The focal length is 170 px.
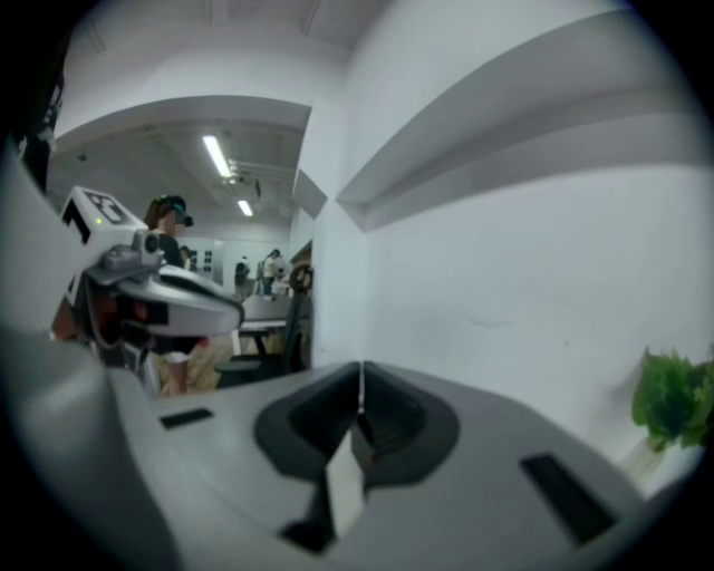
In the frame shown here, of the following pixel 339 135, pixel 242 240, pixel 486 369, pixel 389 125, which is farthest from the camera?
pixel 242 240

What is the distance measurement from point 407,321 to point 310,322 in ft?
2.351

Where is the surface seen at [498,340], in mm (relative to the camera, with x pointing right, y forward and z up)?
(273, 274, -120)

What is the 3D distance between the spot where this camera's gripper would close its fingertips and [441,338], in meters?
0.381

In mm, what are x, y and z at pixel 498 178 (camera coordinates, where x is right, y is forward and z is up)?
(286, 263, 215)

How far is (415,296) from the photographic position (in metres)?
0.502

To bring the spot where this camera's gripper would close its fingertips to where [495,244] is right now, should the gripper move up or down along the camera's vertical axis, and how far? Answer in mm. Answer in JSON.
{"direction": "up", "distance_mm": 127}

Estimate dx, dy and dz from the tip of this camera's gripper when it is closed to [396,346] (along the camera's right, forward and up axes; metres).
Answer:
(0.131, 0.468, -0.181)

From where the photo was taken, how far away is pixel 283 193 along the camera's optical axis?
3.962 m

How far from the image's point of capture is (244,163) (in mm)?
2050

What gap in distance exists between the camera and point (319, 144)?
0.683 m

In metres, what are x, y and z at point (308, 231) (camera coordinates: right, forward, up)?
(-0.586, 1.756, 0.546)

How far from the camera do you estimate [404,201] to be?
0.546 meters

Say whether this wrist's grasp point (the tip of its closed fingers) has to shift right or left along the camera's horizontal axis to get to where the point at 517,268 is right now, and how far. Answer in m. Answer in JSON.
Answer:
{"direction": "right", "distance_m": 0.297}

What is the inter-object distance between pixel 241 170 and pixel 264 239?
3819 mm

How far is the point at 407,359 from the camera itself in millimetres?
519

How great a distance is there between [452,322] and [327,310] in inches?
21.17

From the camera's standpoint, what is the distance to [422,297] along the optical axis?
0.475m

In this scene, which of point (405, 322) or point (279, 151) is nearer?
point (405, 322)

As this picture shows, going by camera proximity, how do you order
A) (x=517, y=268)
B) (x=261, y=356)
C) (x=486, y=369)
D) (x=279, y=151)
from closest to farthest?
(x=517, y=268)
(x=486, y=369)
(x=261, y=356)
(x=279, y=151)

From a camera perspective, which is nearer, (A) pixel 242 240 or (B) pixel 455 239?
(B) pixel 455 239

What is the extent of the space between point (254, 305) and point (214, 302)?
71.98 inches

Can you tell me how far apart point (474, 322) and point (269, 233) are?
22.481 feet

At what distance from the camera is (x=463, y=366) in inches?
13.34

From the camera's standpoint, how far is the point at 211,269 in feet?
16.853

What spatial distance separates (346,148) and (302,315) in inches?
48.41

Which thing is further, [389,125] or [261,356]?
[261,356]
